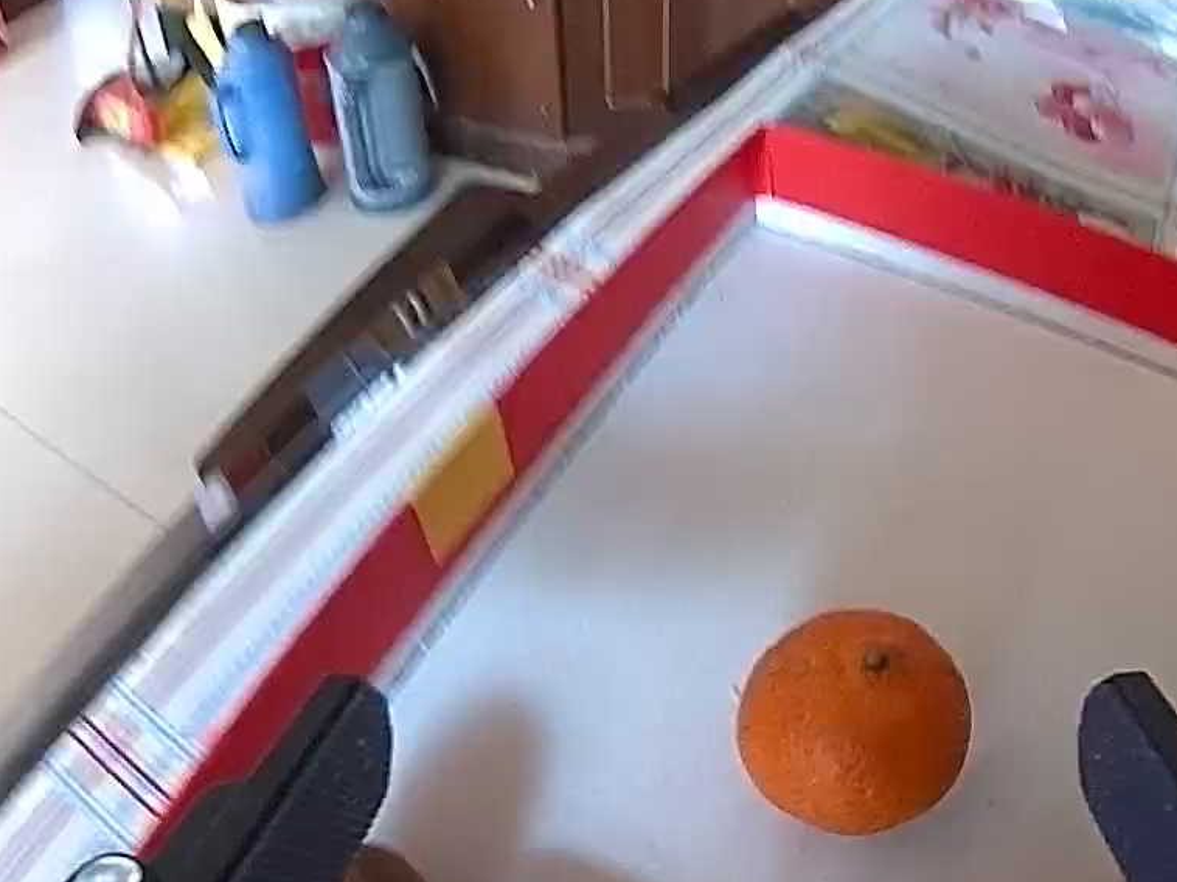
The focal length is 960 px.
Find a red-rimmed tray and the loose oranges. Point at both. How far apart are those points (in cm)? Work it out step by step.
Red-rimmed tray: at (587, 356), depth ≈ 18.7 cm
Loose oranges: at (854, 721), depth ≈ 12.3 cm
Difference across the image ≈ 7.0 cm
Depth difference = 18.7 − 12.3 = 6.4 cm
Total distance = √(difference across the image² + depth difference²) = √(7.0² + 6.4²) = 9.5 cm
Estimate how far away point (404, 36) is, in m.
1.395
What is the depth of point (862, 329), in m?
0.221
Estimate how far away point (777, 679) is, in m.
0.128
